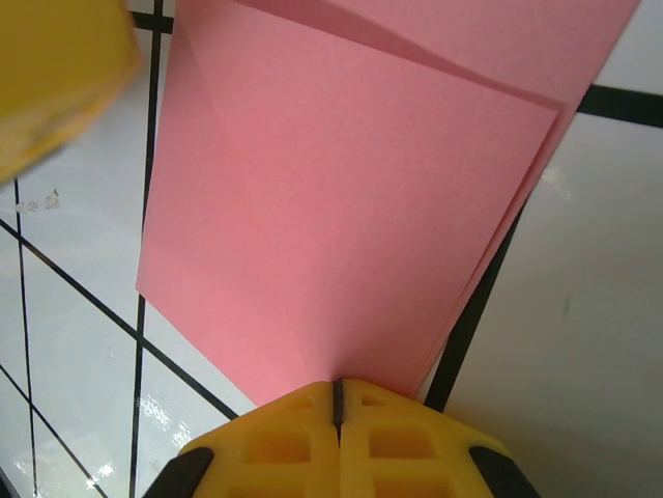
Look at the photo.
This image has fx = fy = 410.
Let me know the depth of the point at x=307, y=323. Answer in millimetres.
97 millimetres or so.
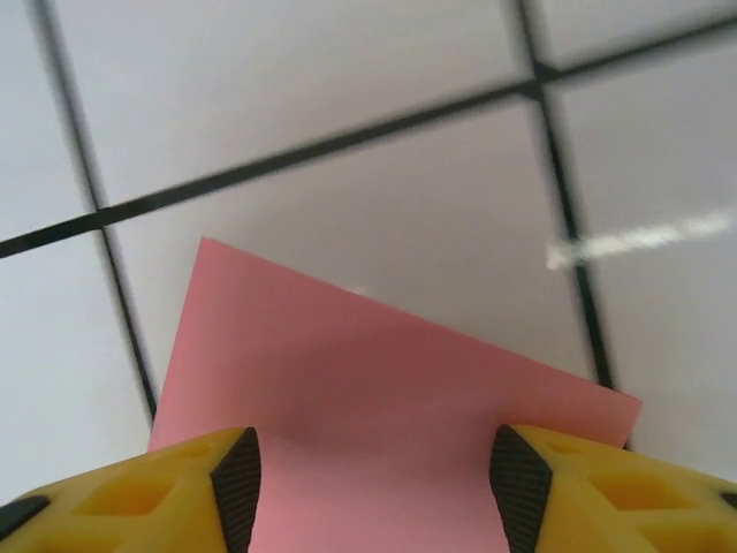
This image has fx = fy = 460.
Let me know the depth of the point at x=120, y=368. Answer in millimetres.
109 millimetres or so.
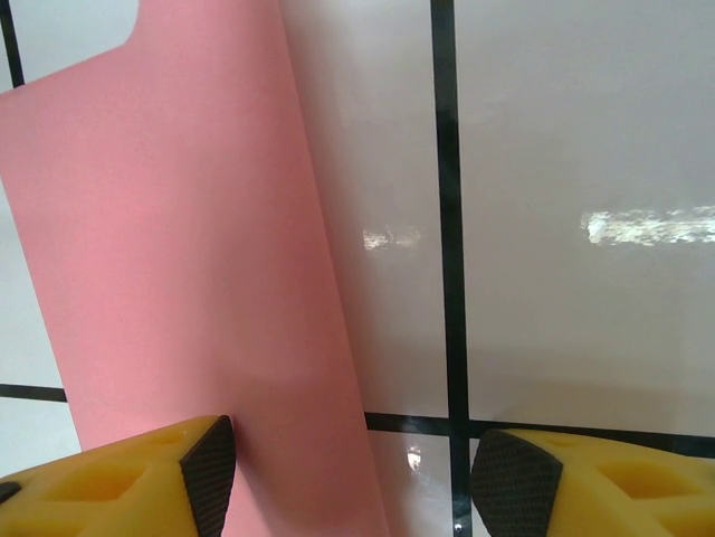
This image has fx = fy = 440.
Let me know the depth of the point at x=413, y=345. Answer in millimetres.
80 millimetres or so.
